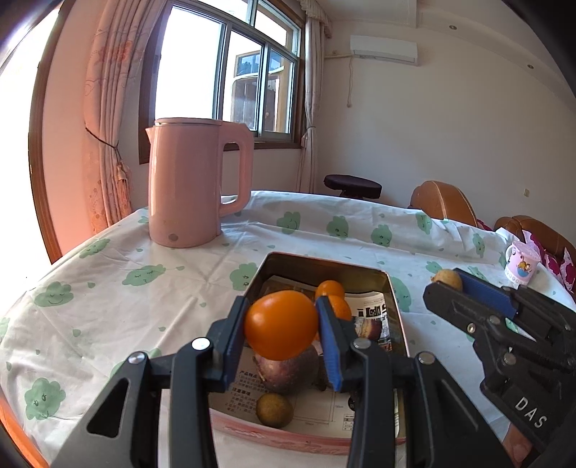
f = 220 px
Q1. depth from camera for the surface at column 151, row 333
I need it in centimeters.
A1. 18.6 cm

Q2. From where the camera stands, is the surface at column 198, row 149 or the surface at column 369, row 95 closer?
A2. The surface at column 198, row 149

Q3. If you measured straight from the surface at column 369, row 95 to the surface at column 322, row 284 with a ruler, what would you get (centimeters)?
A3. 259.8 cm

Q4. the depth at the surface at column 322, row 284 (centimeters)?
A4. 24.2 cm

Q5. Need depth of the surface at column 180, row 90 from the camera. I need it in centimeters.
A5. 93.7 cm

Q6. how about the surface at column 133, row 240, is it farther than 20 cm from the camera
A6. Yep

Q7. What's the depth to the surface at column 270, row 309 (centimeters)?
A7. 9.9 cm

